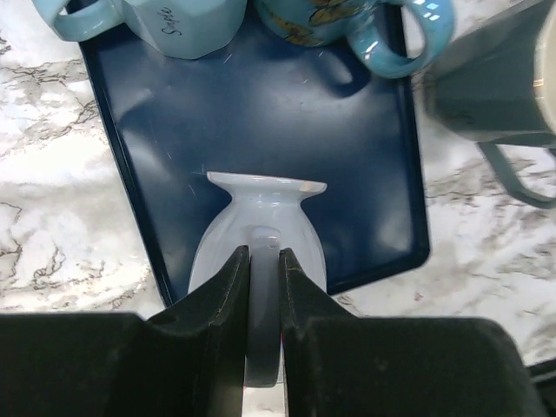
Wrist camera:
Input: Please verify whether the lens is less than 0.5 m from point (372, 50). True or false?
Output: True.
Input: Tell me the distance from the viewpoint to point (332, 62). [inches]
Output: Its depth is about 9.7 in.
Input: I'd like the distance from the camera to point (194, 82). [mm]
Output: Point (194, 82) sits about 234 mm away.
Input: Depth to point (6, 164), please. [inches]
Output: Looks like 8.9 in.
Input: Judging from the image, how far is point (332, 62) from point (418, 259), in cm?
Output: It's about 17.2 cm.
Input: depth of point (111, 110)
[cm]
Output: 22.8 cm from the camera.
